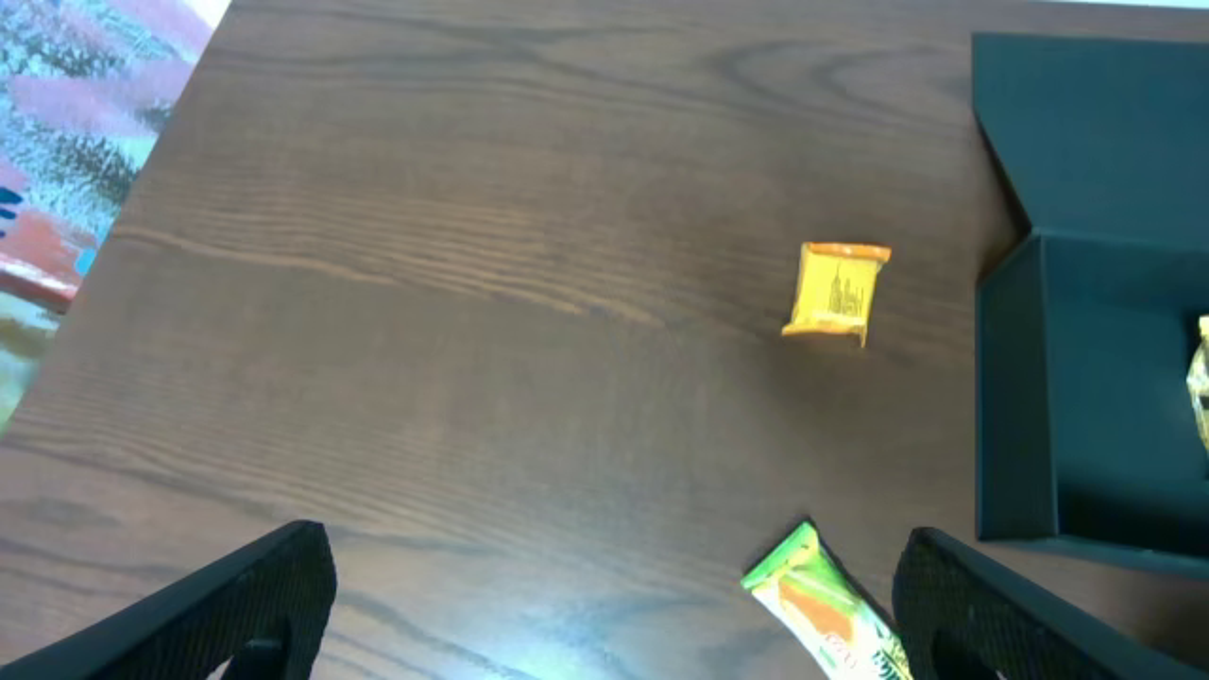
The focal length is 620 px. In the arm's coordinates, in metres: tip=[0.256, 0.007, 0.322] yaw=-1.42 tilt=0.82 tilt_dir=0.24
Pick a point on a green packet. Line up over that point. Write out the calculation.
Green packet: at (796, 582)
Going straight down, the gripper lands at: (652, 569)
Error right in the picture ≈ 0.088 m
Error up in the picture ≈ -0.006 m
Picture right, in the arm's axes = (cos(yaw), sin(yaw)) = (cos(-1.42), sin(-1.42)) = (0.150, -0.989)
Picture up, in the arm's axes = (-sin(yaw), cos(yaw)) = (0.989, 0.150)
Move = error right × picture right + error up × picture up = 0.088 × (0.150, -0.989) + (-0.006) × (0.989, 0.150) = (0.007, -0.088) m
Target = tip + move = (0.256, 0.007) + (0.007, -0.088) = (0.263, -0.081) m
Distance to move = √(0.007² + (-0.088)²) = 0.088 m
Already lined up (within 0.02 m)? 0.088 ≥ 0.02, so no
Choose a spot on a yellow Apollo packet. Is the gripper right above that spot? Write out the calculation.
Yellow Apollo packet: at (841, 265)
Going straight down, the gripper lands at: (652, 569)
Error right in the picture ≈ 0.137 m
Error up in the picture ≈ 0.205 m
Picture right, in the arm's axes = (cos(yaw), sin(yaw)) = (cos(-1.42), sin(-1.42)) = (0.150, -0.989)
Picture up, in the arm's axes = (-sin(yaw), cos(yaw)) = (0.989, 0.150)
Move = error right × picture right + error up × picture up = 0.137 × (0.150, -0.989) + 0.205 × (0.989, 0.150) = (0.223, -0.105) m
Target = tip + move = (0.256, 0.007) + (0.223, -0.105) = (0.479, -0.098) m
Distance to move = √(0.223² + (-0.105)²) = 0.246 m
Lined up (within 0.02 m)? 0.246 ≥ 0.02, so no
